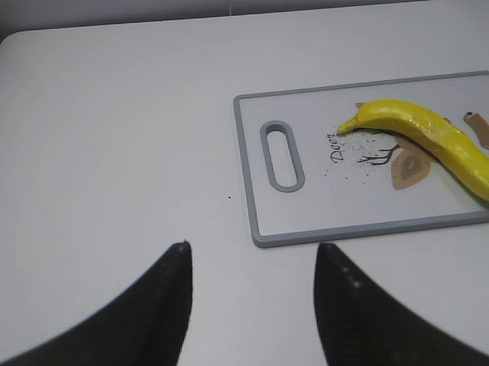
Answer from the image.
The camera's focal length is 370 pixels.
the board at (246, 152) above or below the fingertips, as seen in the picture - above
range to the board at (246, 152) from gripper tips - 0.306 meters
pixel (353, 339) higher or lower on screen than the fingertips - lower
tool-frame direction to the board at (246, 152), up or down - down
